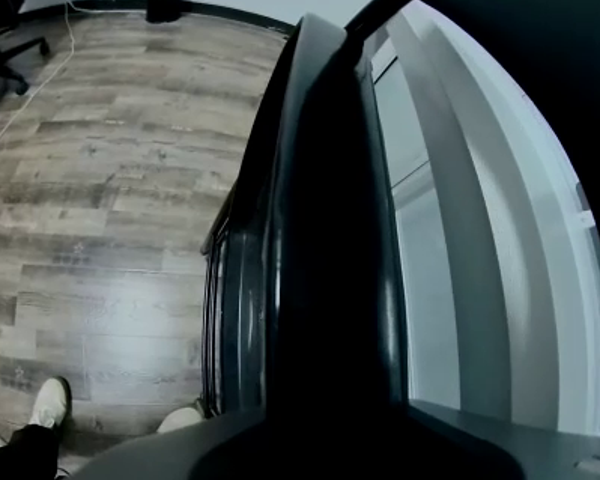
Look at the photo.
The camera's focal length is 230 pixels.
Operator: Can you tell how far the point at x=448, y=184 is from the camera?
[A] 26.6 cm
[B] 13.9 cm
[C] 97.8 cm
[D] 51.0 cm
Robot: [B]
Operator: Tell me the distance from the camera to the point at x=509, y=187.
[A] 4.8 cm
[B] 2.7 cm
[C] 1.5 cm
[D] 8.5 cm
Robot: [D]
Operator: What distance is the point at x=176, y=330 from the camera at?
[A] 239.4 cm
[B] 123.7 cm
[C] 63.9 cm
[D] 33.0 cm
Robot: [C]
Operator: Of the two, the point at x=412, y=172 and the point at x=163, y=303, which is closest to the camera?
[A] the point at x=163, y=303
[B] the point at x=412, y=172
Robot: [A]
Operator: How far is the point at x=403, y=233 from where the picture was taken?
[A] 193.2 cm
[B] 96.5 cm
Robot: [B]
